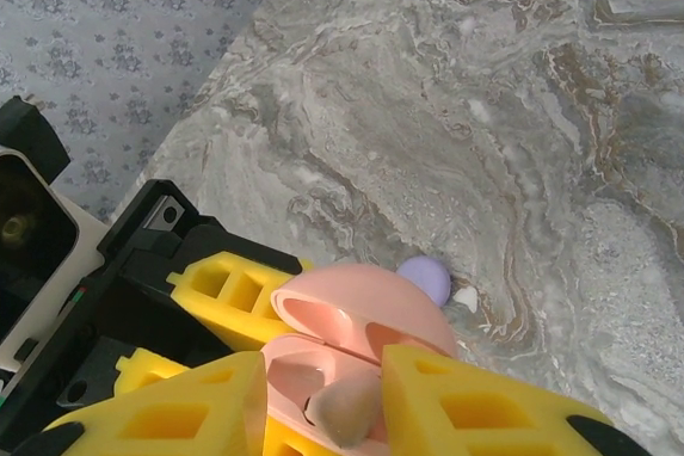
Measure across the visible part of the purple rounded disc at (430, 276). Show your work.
Actual span ≈ 4.3 cm
Endpoints: (408, 259), (449, 291)
Span in the image = √((449 - 408)² + (291 - 259)²) = 52 px
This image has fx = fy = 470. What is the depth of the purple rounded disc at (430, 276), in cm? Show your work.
Distance from the camera = focal length × actual span / span in the image = 470 × 4.3 / 52 = 38.9 cm
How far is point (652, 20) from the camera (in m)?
0.39
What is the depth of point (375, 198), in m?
0.47
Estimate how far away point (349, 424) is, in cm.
9.5
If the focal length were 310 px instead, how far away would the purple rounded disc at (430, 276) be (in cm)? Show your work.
Distance from the camera = focal length × actual span / span in the image = 310 × 4.3 / 52 = 25.6 cm
